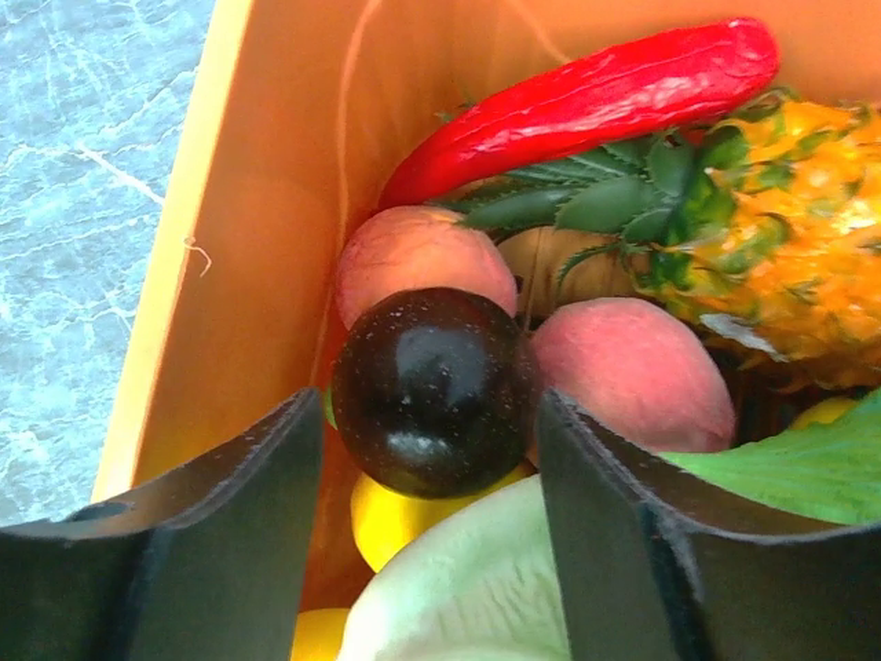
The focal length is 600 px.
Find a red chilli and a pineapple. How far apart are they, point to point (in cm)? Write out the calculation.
Red chilli: at (662, 81), depth ≈ 18.1 cm
Pineapple: at (808, 233), depth ≈ 17.1 cm
Difference in the image plane ≈ 6.2 cm
Depth difference = 18.1 - 17.1 = 1.0 cm
Distance = sqrt(difference in the image plane^2 + depth difference^2) = sqrt(6.2^2 + 1.0^2) = 6.3 cm
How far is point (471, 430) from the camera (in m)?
0.155
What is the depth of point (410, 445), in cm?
15.5
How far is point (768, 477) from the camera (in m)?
0.126
